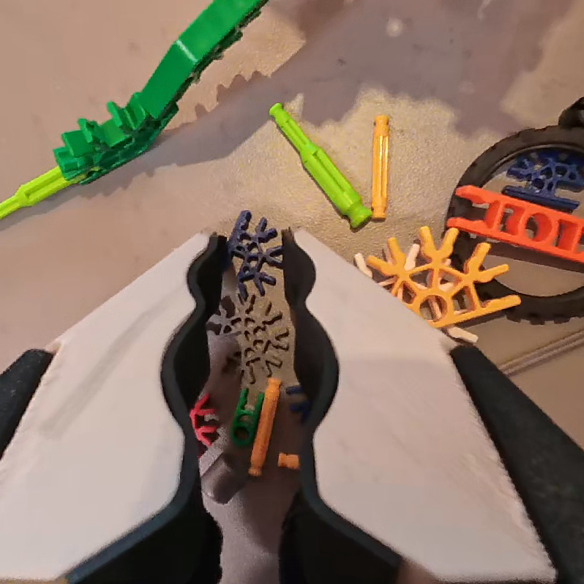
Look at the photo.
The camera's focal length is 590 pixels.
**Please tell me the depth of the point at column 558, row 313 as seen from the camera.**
5.6in from the camera.

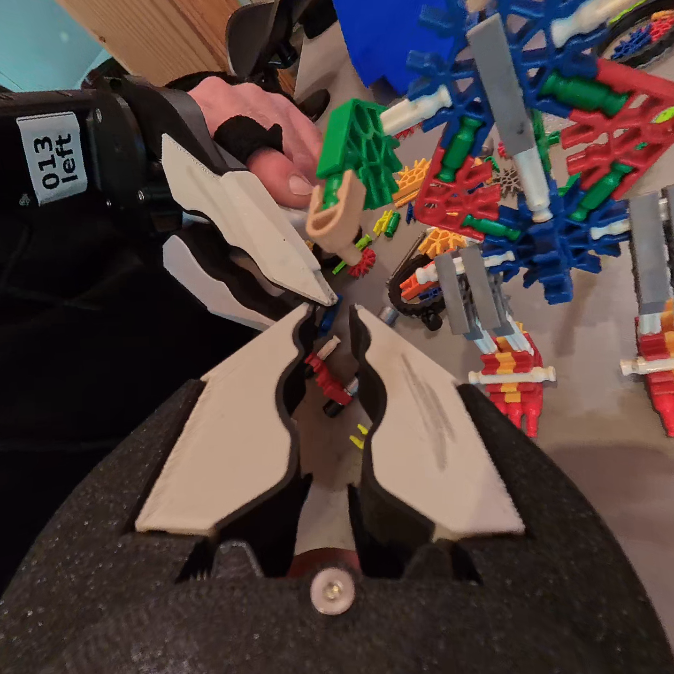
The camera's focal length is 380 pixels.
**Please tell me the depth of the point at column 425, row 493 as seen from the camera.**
2.7in from the camera.

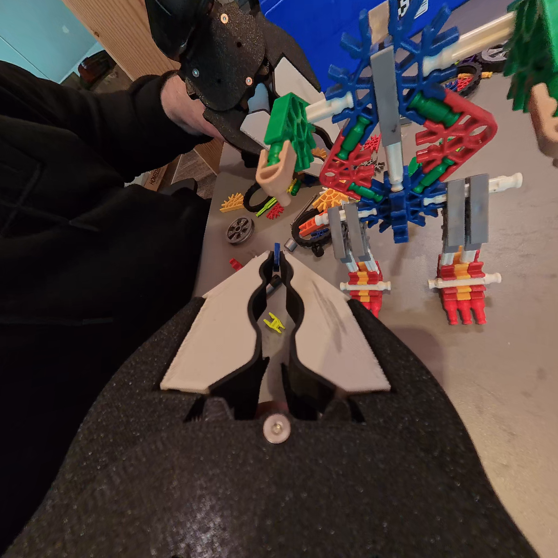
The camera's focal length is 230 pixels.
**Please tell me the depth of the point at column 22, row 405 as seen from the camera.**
6.0in from the camera.

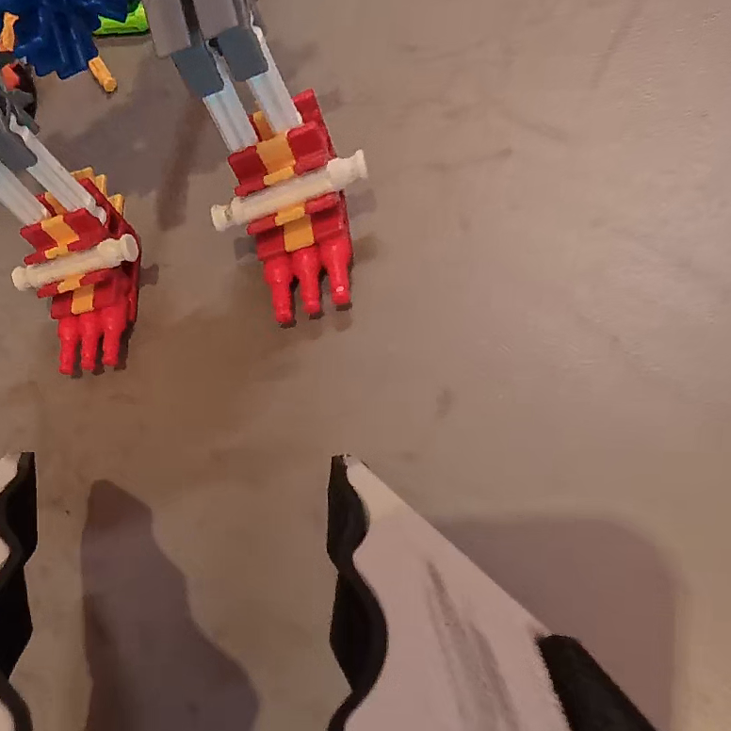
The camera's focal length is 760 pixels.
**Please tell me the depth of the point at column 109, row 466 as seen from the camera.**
6.7in from the camera.

